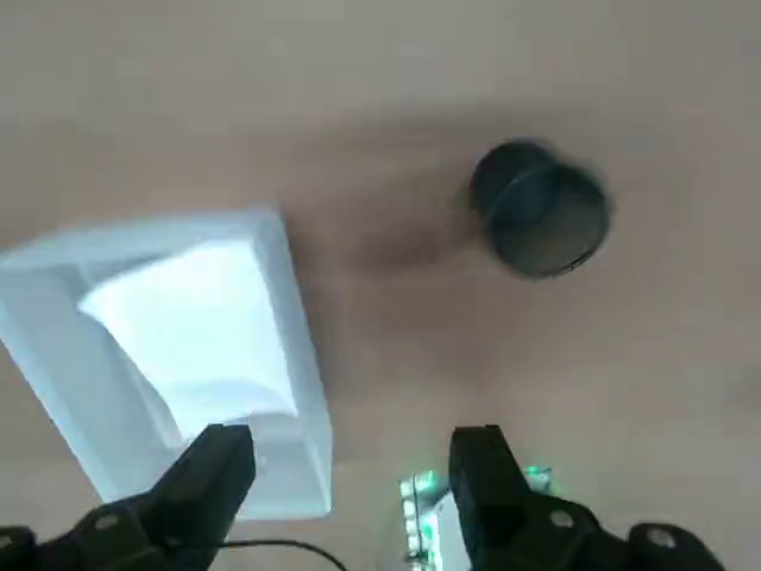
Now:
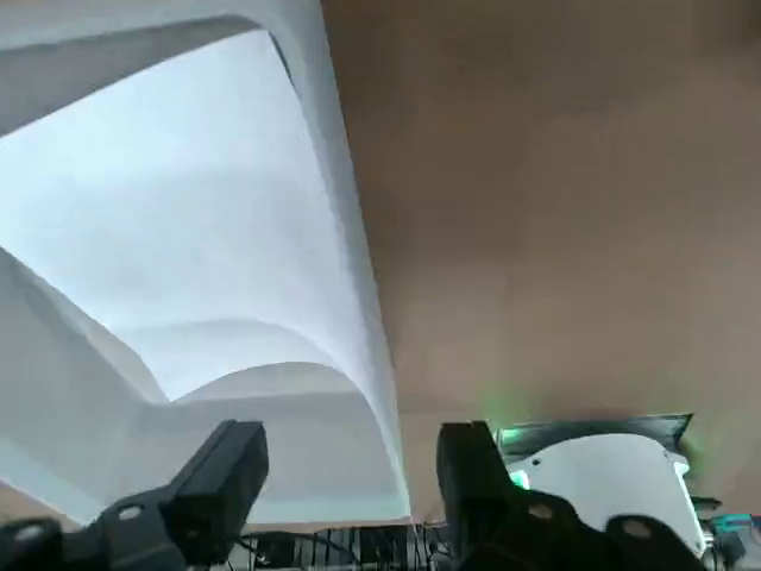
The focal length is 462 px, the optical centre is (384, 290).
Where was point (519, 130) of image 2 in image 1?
[379, 272]
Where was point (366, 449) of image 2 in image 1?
[308, 472]
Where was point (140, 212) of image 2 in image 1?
[187, 309]
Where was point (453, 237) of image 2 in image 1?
[355, 328]
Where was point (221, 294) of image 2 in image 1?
[225, 360]
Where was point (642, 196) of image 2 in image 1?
[453, 306]
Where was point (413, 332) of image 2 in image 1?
[340, 390]
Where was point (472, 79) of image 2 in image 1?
[352, 249]
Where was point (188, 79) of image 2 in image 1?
[222, 247]
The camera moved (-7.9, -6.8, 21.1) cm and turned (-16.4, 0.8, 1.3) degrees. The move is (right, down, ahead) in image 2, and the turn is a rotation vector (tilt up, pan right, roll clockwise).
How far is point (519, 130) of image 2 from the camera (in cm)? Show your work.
Same point in image 1: (379, 272)
Lens distortion: small
Without the rotation = (379, 272) rotated by (16.4, -0.8, -1.3) degrees = (370, 134)
Parallax in x = 370 - 519 = -149 px
Pixels from centre = 370 - 384 = -14 px
Depth = (focal length * move right - pixels from centre * move ahead) / parallax = (462 * (-7.9) - (-14) * 21.1) / (-149) = (-3649.8 - (-295.4)) / (-149) = -3354.4 / (-149) = 22.5 cm
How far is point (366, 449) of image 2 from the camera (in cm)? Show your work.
Same point in image 1: (308, 472)
Lens distortion: small
Without the rotation = (308, 472) rotated by (16.4, -0.8, -1.3) degrees = (309, 333)
Parallax in y = 333 - 449 = -116 px
Pixels from centre = 333 - 290 = 43 px
Depth = (focal length * move down - pixels from centre * move ahead) / parallax = (462 * (-6.8) - 43 * 21.1) / (-116) = (-3141.6 - 907.3) / (-116) = -4048.9 / (-116) = 34.9 cm
